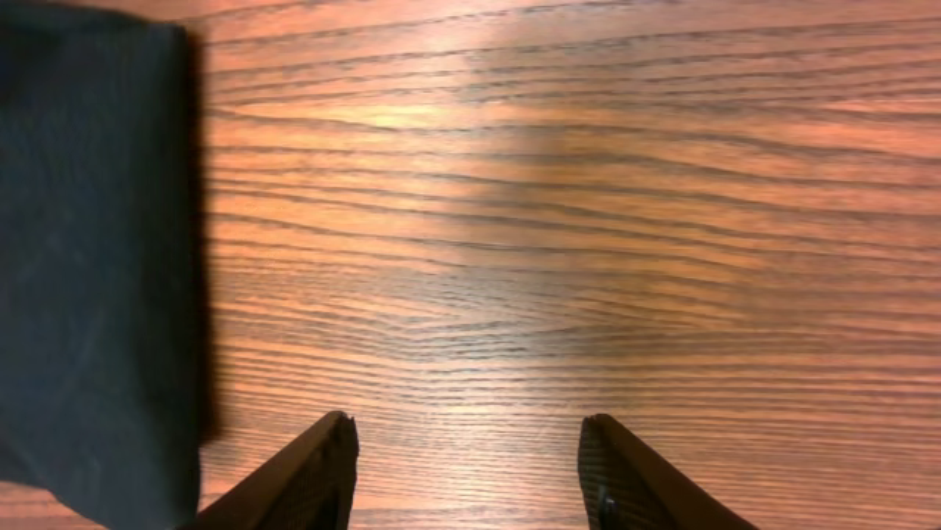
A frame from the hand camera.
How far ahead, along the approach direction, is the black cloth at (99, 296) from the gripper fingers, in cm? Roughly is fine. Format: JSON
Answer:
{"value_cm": 8}
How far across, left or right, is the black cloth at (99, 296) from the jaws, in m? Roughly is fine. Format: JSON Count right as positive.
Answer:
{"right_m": -0.14}
